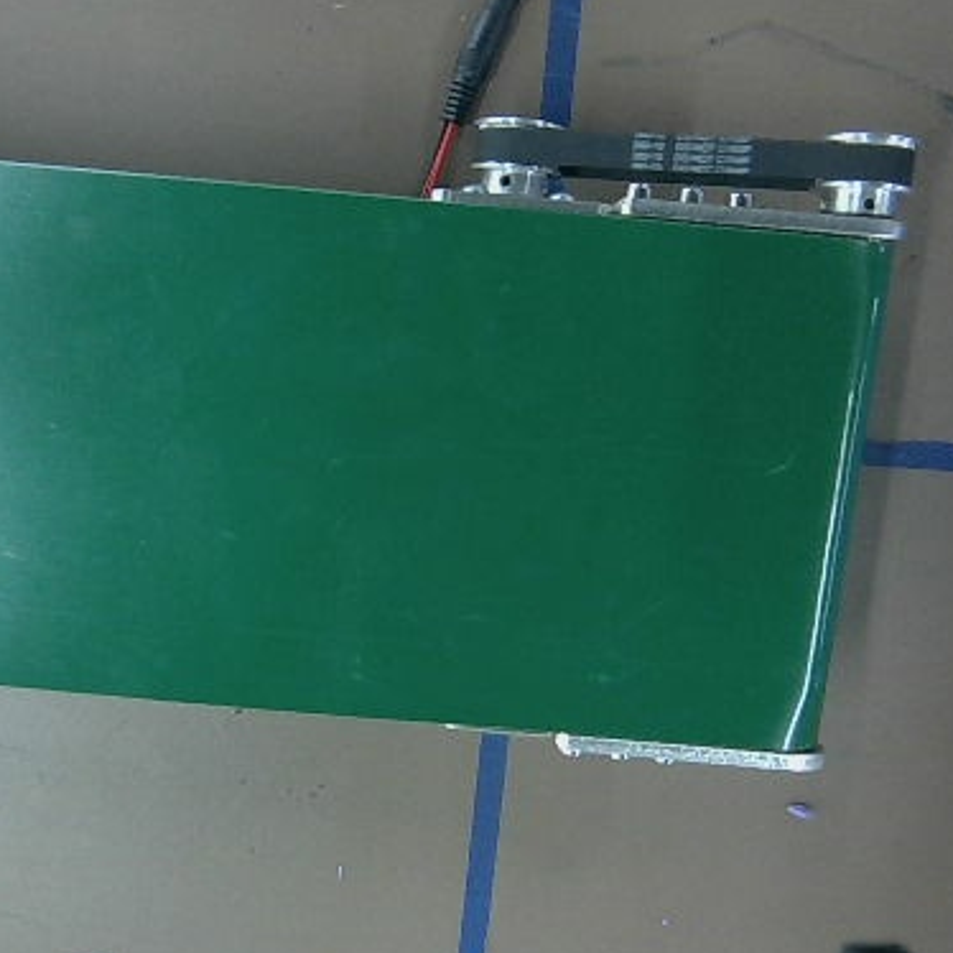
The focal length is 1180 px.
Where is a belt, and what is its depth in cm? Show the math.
Location: (200, 414)
Edge pixels: (189, 700), (228, 184)
Size in pixels = √((228 - 189)² + (700 - 184)²) = 517 px
True size ≈ 15.0 cm
Depth = focal length · true size / size in pixels = 1180 · 15.0 / 517 = 34.2 cm
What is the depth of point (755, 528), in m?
0.35
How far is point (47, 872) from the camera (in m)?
0.43
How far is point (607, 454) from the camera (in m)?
0.34
